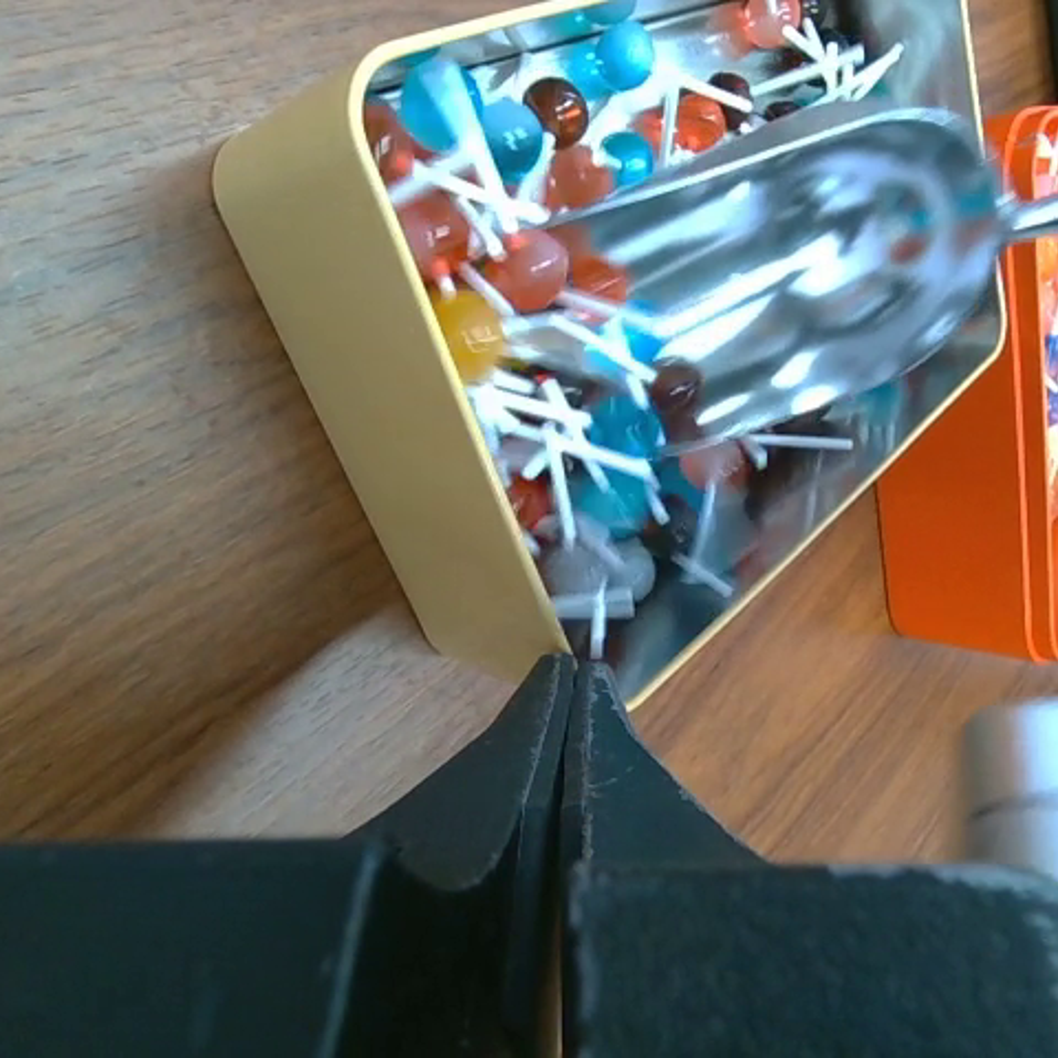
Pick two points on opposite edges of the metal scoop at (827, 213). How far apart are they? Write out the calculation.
True size ≈ 5.5 cm
Edges: (784, 119), (900, 374)
Size in pixels = √((900 - 784)² + (374 - 119)²) = 280 px
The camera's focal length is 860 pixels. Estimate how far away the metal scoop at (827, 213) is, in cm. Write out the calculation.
Depth = focal length · true size / size in pixels = 860 · 5.5 / 280 = 16.9 cm
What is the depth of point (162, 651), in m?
0.15
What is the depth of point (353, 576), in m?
0.17
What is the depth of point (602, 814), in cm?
8.1
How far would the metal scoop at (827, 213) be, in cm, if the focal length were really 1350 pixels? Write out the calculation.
Depth = focal length · true size / size in pixels = 1350 · 5.5 / 280 = 26.5 cm
